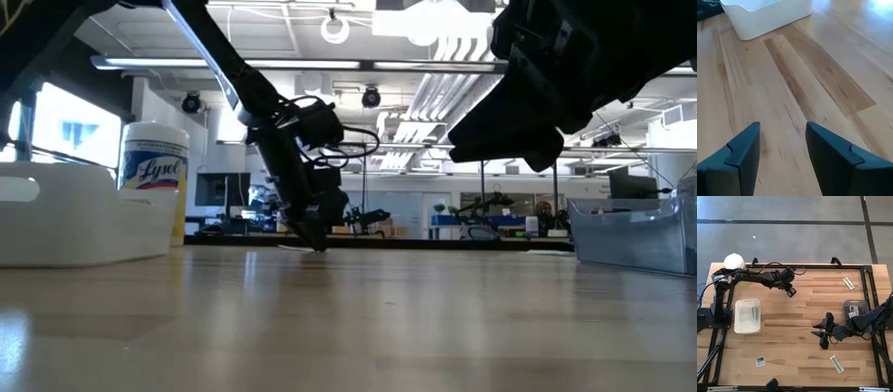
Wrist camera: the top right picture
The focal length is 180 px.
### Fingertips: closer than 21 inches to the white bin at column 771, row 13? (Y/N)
Y

